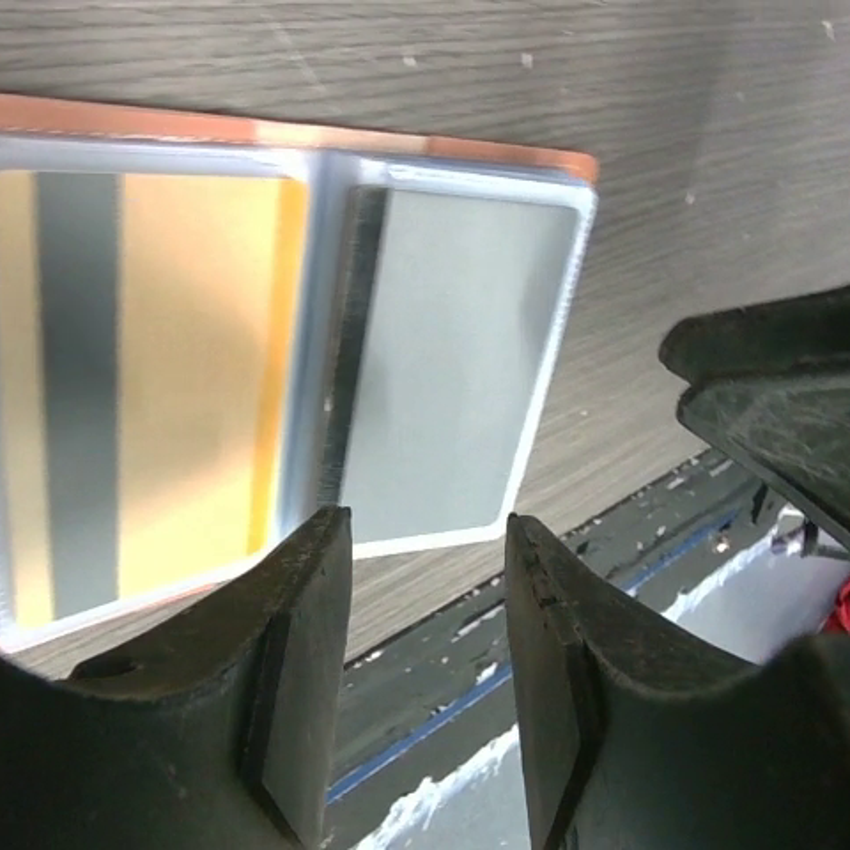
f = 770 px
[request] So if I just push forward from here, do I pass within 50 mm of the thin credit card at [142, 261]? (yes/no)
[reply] No.
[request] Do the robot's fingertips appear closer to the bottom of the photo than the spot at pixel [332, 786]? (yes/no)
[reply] No.
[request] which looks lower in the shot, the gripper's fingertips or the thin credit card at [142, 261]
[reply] The gripper's fingertips.
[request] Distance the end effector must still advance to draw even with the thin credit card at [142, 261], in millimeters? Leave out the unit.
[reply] 22
